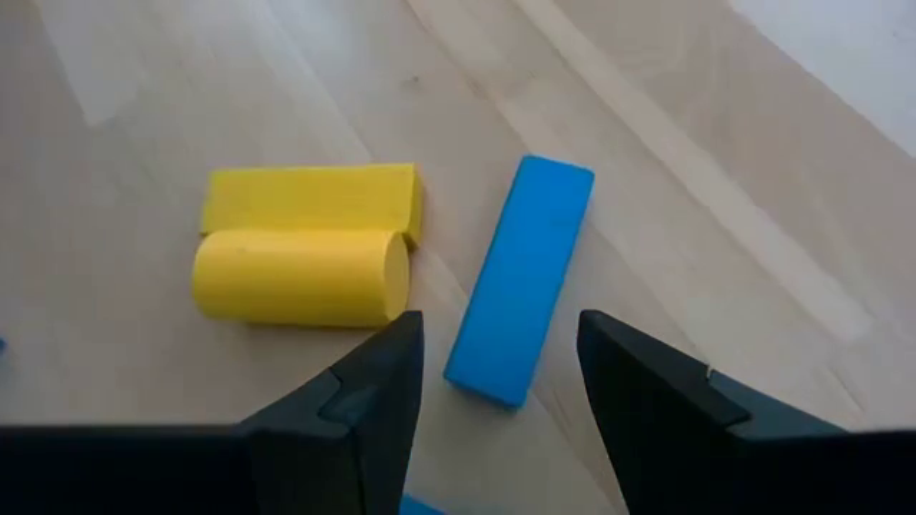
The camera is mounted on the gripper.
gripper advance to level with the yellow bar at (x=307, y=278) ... 3 cm
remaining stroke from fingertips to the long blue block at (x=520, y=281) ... 3 cm
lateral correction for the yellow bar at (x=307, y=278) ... left
